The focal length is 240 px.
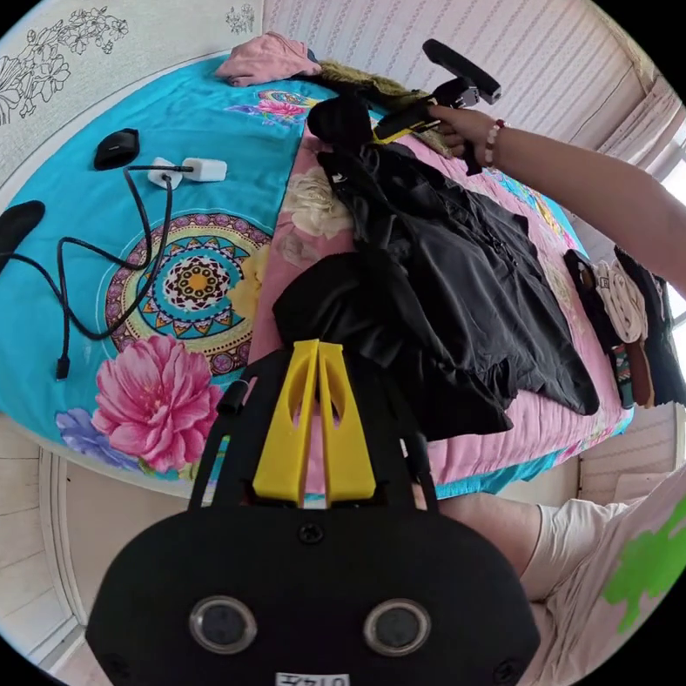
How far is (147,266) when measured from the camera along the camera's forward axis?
6.86 inches

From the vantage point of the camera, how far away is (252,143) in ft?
0.968

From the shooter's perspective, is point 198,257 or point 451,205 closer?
point 198,257

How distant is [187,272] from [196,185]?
5.72 inches

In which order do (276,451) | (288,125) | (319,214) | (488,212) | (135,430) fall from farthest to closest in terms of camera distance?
(488,212) → (288,125) → (319,214) → (135,430) → (276,451)

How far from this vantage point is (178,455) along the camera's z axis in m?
0.152

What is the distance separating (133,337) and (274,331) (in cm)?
12.0

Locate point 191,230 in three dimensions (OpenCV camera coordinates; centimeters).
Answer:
(-14.9, -11.4, 19.9)

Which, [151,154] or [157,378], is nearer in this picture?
[157,378]

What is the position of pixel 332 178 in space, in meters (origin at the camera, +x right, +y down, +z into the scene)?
(-0.009, -0.221, 0.287)

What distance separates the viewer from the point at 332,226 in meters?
0.248

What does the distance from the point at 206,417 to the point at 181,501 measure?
123 mm

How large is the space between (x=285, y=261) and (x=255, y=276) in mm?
31

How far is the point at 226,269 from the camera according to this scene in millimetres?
203

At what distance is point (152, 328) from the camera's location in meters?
0.159

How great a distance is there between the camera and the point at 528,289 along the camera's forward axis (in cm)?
35.2

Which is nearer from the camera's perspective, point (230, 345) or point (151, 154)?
point (230, 345)

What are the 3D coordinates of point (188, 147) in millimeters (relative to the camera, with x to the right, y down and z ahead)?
(-227, -299, 249)

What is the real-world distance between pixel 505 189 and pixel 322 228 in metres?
0.835

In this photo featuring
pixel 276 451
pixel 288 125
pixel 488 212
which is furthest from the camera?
pixel 488 212

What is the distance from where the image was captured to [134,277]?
16.7cm

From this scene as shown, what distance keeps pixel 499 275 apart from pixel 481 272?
8.4 cm

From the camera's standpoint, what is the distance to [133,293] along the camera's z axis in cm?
16.0
